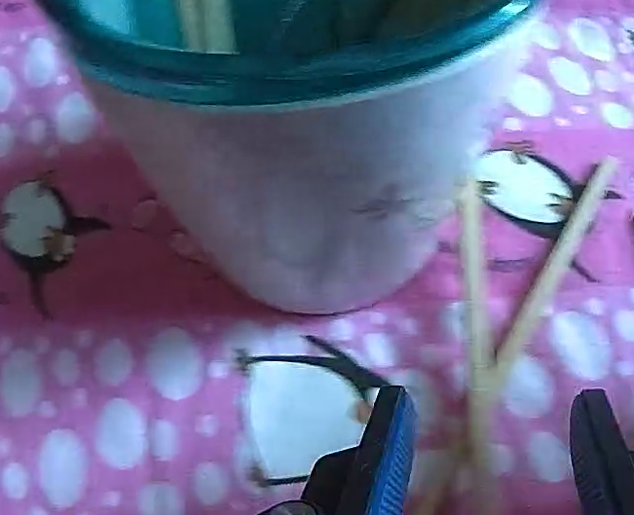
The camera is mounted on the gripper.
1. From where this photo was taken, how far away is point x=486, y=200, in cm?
roughly 20.9 centimetres
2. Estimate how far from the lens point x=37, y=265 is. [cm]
roughly 21.1 centimetres
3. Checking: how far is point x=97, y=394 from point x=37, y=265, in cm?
roughly 5.8 centimetres
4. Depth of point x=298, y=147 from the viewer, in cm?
roughly 10.6 centimetres
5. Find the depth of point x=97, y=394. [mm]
roughly 186 millimetres
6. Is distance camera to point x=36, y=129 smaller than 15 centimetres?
nope
